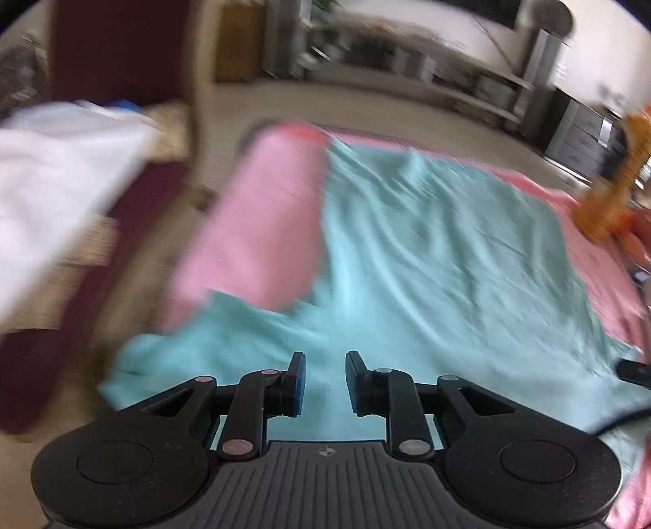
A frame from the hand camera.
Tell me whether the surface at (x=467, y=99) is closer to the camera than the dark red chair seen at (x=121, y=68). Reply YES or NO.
NO
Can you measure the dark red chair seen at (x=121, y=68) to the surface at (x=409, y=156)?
about 43.9 centimetres
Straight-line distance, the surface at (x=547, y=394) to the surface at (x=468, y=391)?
about 21.1 centimetres
